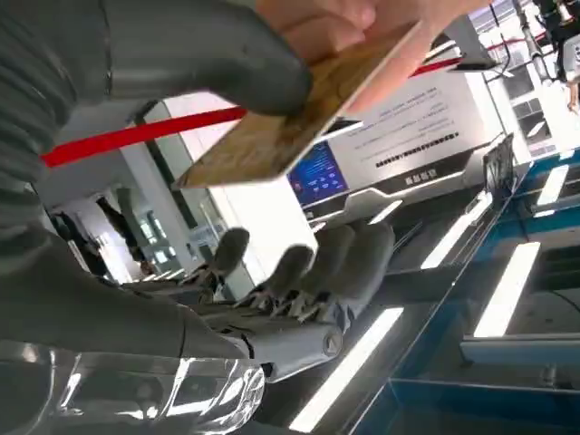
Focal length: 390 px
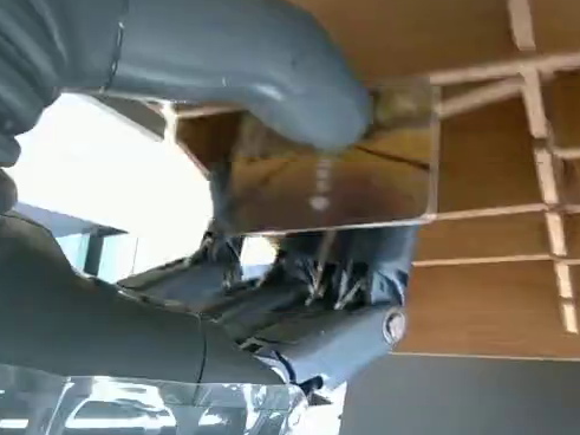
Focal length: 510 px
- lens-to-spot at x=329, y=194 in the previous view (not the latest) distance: 6.50m
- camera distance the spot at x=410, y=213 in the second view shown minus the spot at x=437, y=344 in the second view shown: -0.12m
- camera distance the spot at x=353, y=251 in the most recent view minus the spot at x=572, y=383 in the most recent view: -0.13m
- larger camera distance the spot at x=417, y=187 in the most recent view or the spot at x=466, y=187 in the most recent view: The spot at x=466, y=187 in the most recent view
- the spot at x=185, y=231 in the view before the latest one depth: 3.76m
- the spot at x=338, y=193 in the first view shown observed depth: 6.59m
